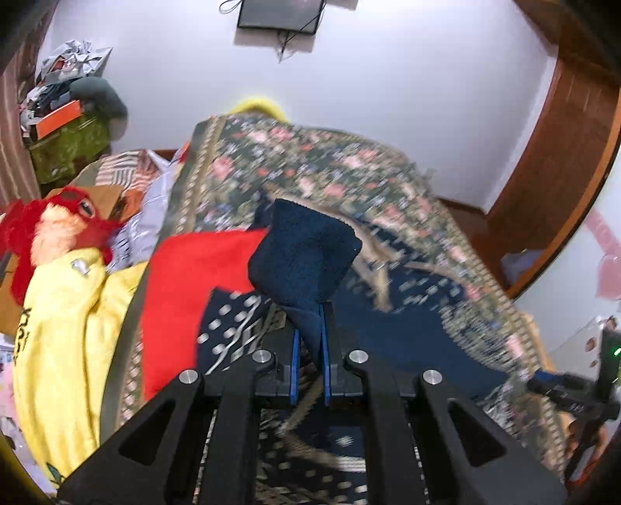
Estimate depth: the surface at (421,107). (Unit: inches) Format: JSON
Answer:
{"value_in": 47.7}
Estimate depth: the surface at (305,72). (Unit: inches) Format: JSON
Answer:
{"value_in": 40.9}
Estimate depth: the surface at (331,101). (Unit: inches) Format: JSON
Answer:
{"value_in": 46.6}
